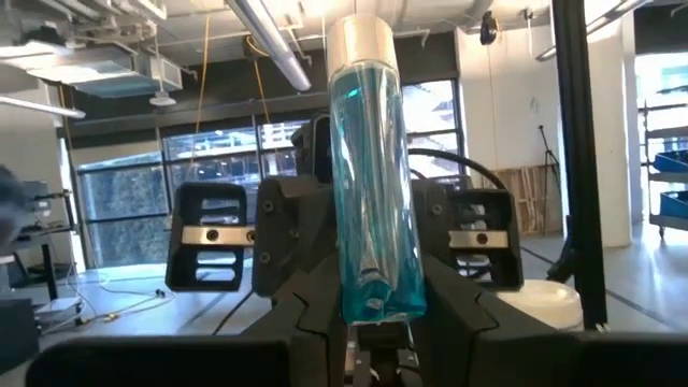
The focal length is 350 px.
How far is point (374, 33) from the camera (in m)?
0.101
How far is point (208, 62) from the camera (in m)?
4.982
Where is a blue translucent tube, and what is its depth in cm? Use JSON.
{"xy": [383, 295], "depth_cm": 7.9}
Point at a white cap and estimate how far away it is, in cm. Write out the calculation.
Location: (359, 36)
Edge pixels: (327, 48), (393, 39)
Apparent size = sqrt((393 - 327)^2 + (48 - 39)^2) = 67 px
Actual size ≈ 2.0 cm
Depth = focal length * actual size / apparent size = 350 * 2.0 / 67 = 10.4 cm
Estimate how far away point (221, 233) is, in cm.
17.5
